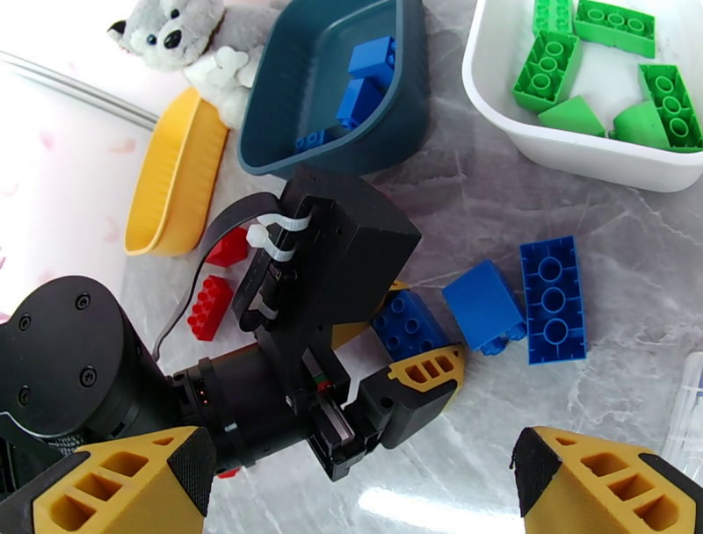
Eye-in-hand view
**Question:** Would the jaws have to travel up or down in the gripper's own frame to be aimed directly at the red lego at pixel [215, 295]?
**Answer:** Down

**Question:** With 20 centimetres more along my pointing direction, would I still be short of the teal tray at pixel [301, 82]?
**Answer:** Yes

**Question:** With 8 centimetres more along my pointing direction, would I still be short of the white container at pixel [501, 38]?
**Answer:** Yes

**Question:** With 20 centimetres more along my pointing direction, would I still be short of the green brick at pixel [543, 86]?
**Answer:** No

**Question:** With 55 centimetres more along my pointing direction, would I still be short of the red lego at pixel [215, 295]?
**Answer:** No

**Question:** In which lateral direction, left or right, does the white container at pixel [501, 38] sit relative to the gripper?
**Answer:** Right

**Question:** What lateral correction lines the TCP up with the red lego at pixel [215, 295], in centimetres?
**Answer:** Left 14.6 centimetres

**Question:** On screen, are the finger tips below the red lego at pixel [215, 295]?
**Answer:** Yes

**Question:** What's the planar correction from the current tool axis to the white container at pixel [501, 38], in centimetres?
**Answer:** Right 9.1 centimetres, up 13.1 centimetres

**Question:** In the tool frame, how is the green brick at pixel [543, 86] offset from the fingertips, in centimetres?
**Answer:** Right 11.6 centimetres, up 10.0 centimetres, forward 17.0 centimetres

